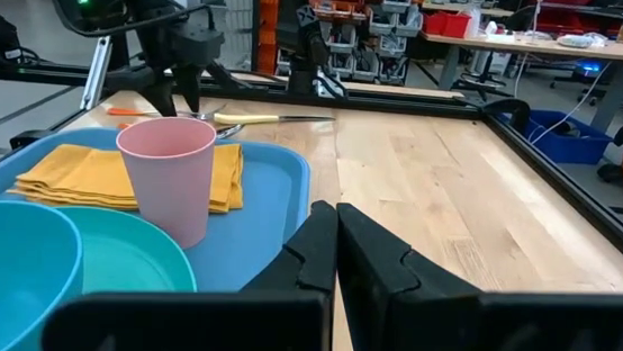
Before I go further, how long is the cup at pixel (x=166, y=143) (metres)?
0.104 metres

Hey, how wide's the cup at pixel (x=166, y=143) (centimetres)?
6.8 centimetres

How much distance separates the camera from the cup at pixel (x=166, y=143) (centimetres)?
36.0 centimetres

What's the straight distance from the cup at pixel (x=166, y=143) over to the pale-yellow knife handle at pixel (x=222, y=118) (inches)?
10.5 inches

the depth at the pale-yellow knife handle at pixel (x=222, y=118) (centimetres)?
62.2 centimetres

